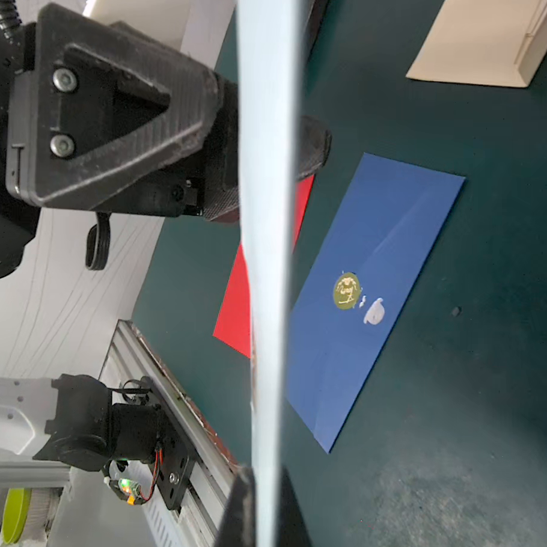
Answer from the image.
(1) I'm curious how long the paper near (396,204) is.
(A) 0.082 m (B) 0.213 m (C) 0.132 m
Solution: (B)
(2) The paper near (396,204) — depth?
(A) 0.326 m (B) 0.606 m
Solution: (A)
